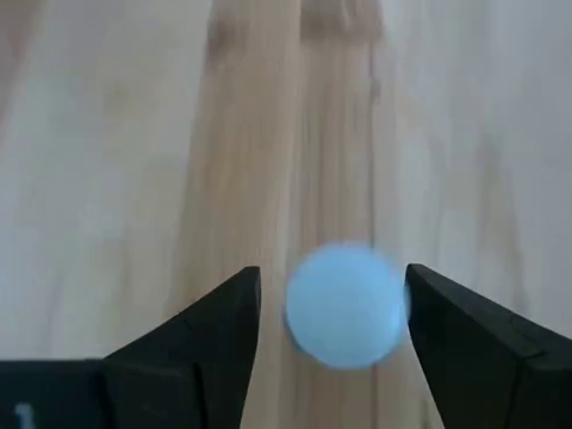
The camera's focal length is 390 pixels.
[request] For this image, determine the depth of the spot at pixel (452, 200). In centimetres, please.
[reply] 14.9
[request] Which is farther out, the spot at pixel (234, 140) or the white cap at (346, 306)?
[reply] spot at pixel (234, 140)
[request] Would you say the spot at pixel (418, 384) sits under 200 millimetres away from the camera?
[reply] yes
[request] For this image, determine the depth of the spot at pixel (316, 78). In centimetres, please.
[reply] 17.1
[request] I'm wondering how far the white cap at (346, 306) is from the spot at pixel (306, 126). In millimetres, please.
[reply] 101
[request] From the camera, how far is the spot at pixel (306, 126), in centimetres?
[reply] 16.4
